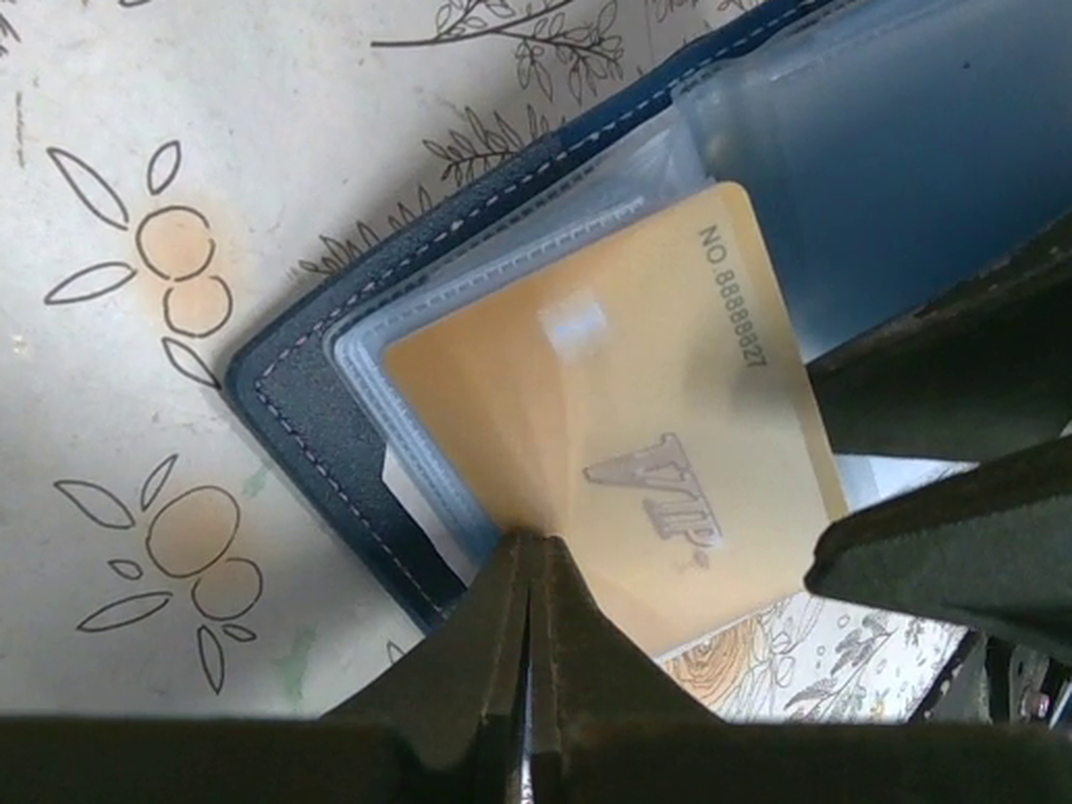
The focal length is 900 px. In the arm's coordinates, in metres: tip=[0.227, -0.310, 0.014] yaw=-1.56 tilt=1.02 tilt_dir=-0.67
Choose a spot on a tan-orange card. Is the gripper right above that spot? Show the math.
Tan-orange card: pixel (603, 389)
Spot straight below the gripper: (496, 537)
Error right in the image ~ -0.004 m
Error up in the image ~ 0.028 m
Image right, in the arm's axes = (cos(yaw), sin(yaw)) = (cos(-1.56), sin(-1.56)) = (0.011, -1.000)
Image up, in the arm's axes = (-sin(yaw), cos(yaw)) = (1.000, 0.011)
Move = error right * image right + error up * image up = -0.004 * (0.011, -1.000) + 0.028 * (1.000, 0.011) = (0.028, 0.004) m
Target = tip + move = (0.227, -0.310) + (0.028, 0.004) = (0.255, -0.306) m
Distance to move = sqrt(0.028**2 + 0.004**2) = 0.028 m
Lined up (within 0.02 m)? 0.028 >= 0.02, so no
